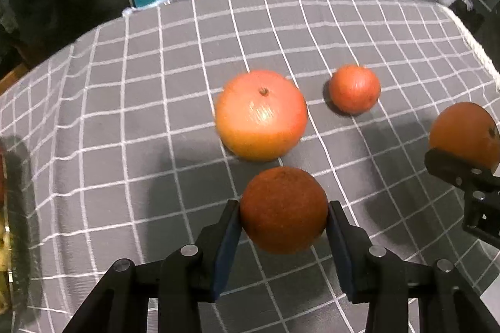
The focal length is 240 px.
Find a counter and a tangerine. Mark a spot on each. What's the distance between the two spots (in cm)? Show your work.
Counter: at (138, 100), depth ≈ 17.7 cm
Tangerine: at (353, 89), depth ≈ 18.5 cm
Gap across the image ≈ 18.7 cm
Depth gap = 18.5 − 17.7 = 0.8 cm
Distance = √(gap across the image² + depth gap²) = √(18.7² + 0.8²) = 18.7 cm
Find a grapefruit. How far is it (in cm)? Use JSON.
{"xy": [260, 114], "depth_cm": 14.2}
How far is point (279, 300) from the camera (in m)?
0.136
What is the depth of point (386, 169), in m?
0.196
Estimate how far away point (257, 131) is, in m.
0.142
